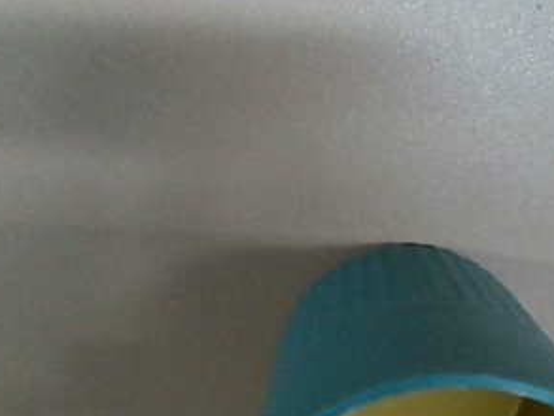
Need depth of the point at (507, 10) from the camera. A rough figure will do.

I'd estimate 19 cm.

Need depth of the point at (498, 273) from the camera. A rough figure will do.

I'd estimate 20 cm.

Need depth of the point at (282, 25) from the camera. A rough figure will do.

I'd estimate 20 cm.

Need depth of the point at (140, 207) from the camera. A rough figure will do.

I'd estimate 21 cm.

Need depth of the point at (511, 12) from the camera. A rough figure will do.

I'd estimate 19 cm.

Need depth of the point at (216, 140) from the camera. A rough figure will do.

I'd estimate 20 cm.

